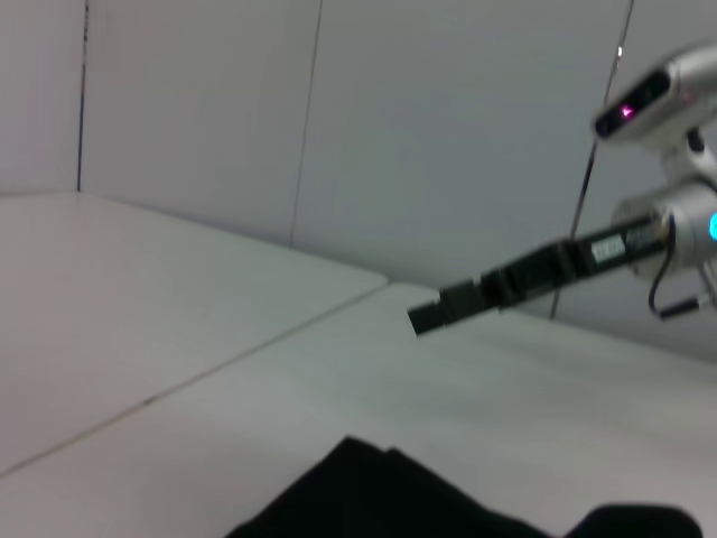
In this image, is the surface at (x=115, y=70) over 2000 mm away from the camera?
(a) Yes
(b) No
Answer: b
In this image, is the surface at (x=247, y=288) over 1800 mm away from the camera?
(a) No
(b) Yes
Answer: a
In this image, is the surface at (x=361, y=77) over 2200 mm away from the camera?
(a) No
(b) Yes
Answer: a
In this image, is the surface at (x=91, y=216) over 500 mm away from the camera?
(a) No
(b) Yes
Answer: b
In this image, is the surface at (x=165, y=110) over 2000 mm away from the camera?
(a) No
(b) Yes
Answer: a
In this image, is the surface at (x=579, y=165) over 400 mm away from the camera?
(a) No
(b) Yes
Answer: b
